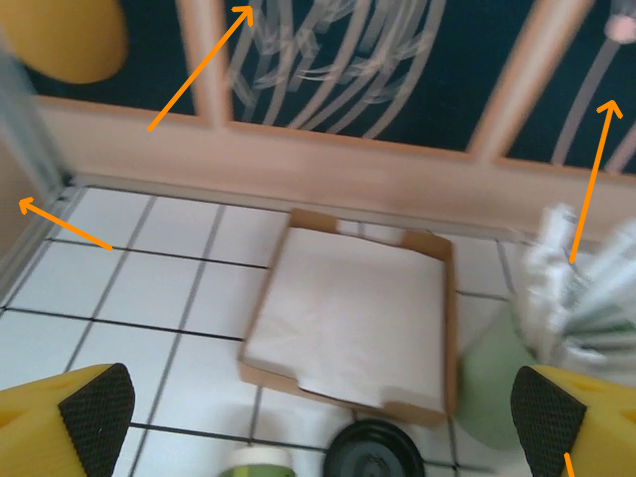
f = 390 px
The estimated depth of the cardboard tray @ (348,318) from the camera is forty-three centimetres.
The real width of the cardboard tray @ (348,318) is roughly twenty-two centimetres.
